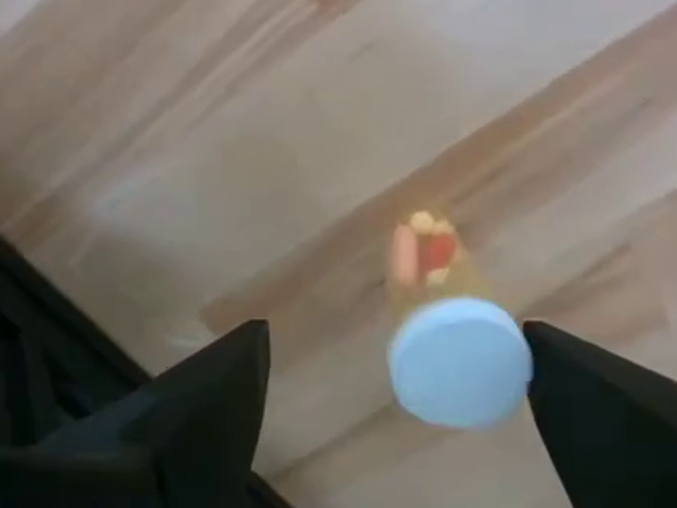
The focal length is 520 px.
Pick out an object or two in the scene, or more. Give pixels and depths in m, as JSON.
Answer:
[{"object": "white-capped amber medicine bottle", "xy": [460, 359], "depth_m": 0.094}]

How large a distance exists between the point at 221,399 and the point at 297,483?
139mm

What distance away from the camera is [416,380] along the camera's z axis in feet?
0.315

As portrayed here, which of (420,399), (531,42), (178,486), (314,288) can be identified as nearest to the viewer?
(178,486)

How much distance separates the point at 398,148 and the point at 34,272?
11.4 centimetres

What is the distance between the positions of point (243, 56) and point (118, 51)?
1.23 inches

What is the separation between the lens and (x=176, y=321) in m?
0.165

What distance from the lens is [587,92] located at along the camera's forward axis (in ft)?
0.429

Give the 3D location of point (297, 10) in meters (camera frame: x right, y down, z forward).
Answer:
(-0.010, -0.059, 0.124)

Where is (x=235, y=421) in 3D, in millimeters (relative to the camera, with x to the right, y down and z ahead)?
(-17, 27, 84)

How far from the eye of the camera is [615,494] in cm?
7.4

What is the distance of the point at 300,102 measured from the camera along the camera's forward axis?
5.26 inches

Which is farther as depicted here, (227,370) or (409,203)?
(409,203)

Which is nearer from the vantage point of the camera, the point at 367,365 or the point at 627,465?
the point at 627,465

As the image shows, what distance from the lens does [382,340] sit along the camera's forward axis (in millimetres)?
167

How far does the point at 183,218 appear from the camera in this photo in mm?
149

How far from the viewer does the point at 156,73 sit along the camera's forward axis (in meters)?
0.131
